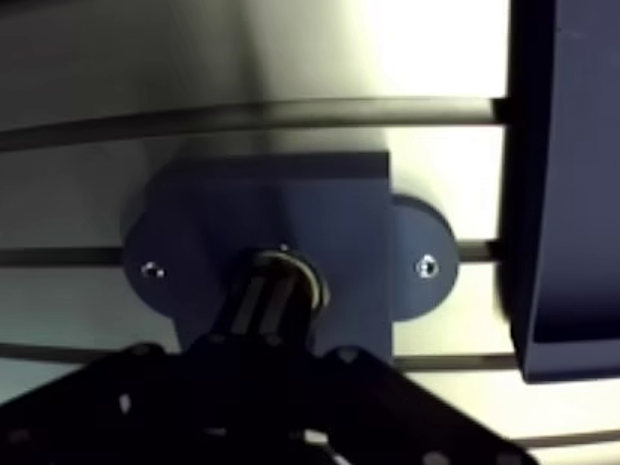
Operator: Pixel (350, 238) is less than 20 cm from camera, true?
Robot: Yep
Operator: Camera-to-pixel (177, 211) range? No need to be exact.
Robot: 17 cm
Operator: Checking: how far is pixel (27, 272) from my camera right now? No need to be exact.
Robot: 22 cm
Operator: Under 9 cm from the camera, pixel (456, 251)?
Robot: Nope
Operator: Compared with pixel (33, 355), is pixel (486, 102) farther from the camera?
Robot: Nope
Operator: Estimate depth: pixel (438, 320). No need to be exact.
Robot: 21 cm
